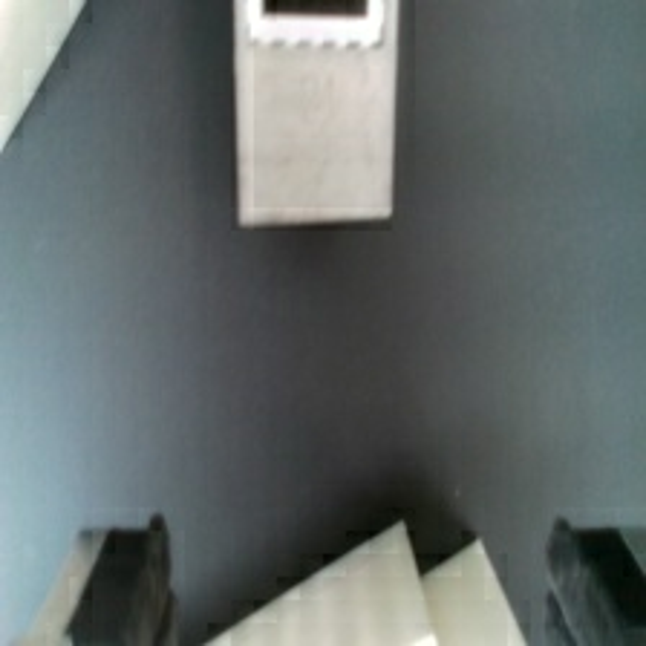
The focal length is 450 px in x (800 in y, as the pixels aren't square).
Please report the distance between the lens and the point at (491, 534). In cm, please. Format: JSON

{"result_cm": 13.8}

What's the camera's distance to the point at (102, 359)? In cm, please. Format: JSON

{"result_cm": 11.9}

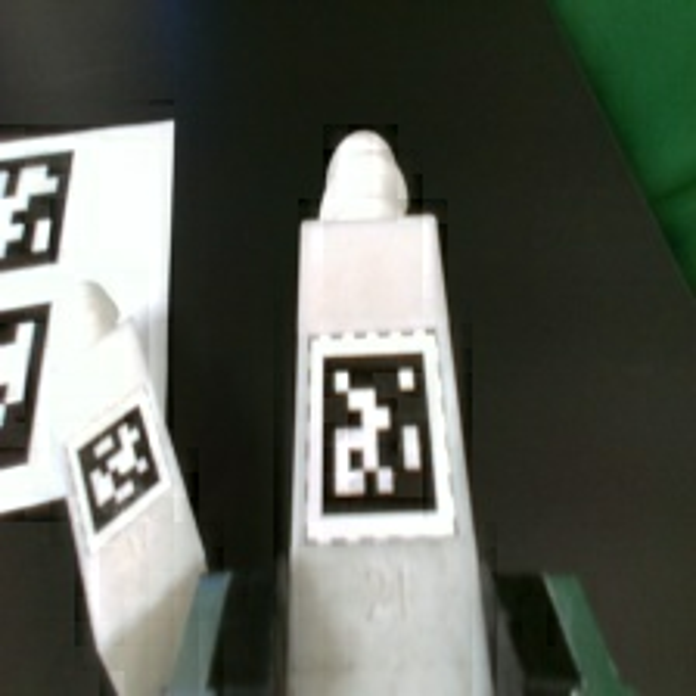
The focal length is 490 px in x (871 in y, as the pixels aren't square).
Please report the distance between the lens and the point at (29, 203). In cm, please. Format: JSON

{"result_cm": 23.7}

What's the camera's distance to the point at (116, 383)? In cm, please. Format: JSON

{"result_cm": 16.3}

